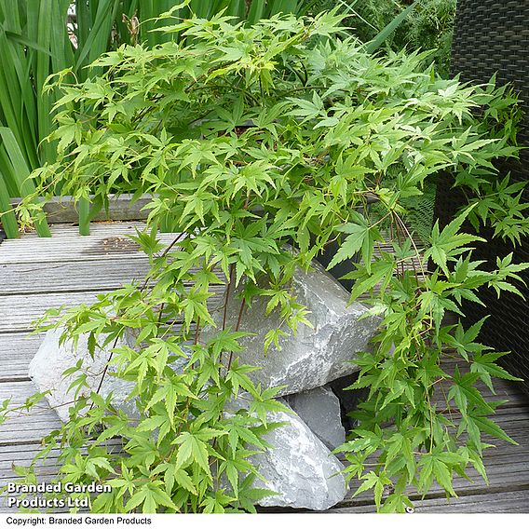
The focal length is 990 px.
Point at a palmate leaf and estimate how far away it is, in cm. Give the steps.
Location: (449, 241)
Edges: (433, 261), (474, 205)
Size in pixels = sqrt((474 - 433)**2 + (261 - 205)**2) = 69 px
Real size ~ 7.6 cm
Distance from the camera = focal length * real size / size in pixels = 990 * 7.6 / 69 = 109.0 cm
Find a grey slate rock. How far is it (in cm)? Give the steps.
Location: (307, 344)
Edges: (201, 340), (378, 323)
Size in pixels = sqrt((378 - 201)**2 + (340 - 323)**2) = 178 px
Real size ~ 22.3 cm
Distance from the camera = focal length * real size / size in pixels = 990 * 22.3 / 178 = 124.0 cm
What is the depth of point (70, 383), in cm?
135.4
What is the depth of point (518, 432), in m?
1.36
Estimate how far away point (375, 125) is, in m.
1.10
